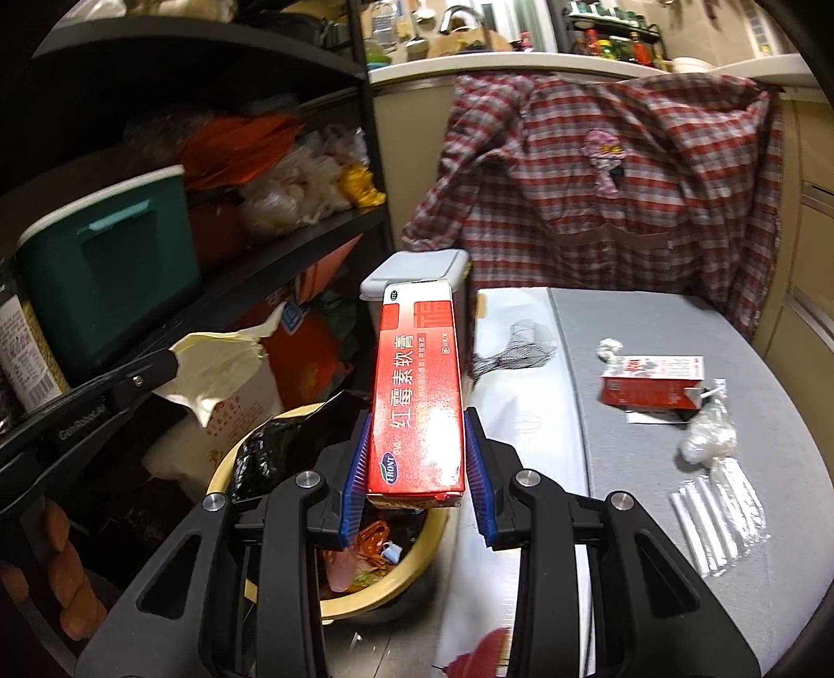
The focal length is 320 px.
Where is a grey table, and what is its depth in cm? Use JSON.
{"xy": [652, 324], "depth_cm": 43.2}
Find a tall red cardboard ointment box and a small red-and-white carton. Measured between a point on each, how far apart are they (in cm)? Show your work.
Tall red cardboard ointment box: pixel (417, 391), depth: about 12.1 cm
Small red-and-white carton: pixel (652, 384), depth: about 26.4 cm
Gap in the image plane: about 24.4 cm
Depth gap = 26.4 - 12.1 = 14.3 cm
Distance = sqrt(gap in the image plane^2 + depth gap^2) = sqrt(24.4^2 + 14.3^2) = 28.3 cm
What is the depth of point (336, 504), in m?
0.07
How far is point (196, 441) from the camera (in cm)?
32.2
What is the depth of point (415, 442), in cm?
10.8
